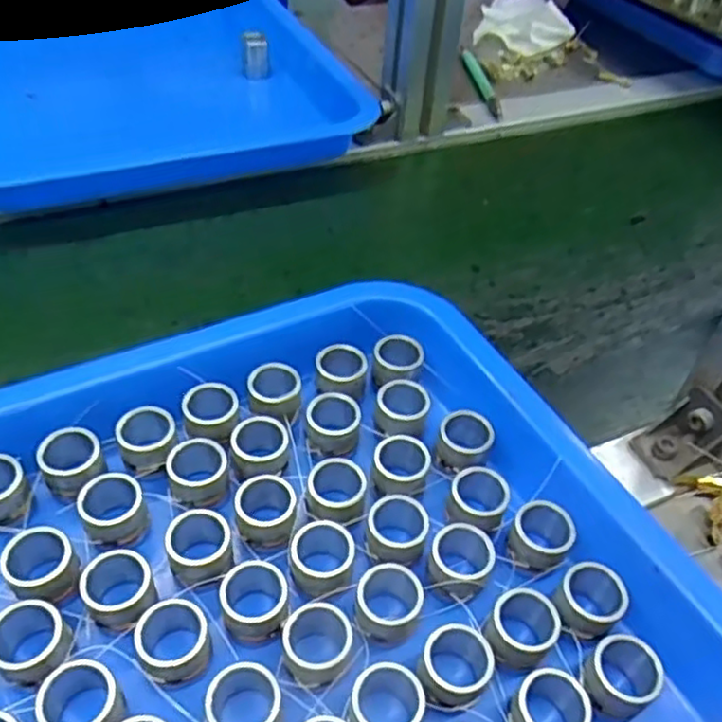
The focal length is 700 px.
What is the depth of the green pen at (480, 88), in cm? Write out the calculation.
Edge pixels: (463, 48), (501, 120)
True span across the line of sight ≈ 7.4 cm
Span in the image = sqrt((501 - 463)^2 + (120 - 48)^2) = 81 px
Distance from the camera = focal length * true span / span in the image = 700 * 7.4 / 81 = 64.0 cm
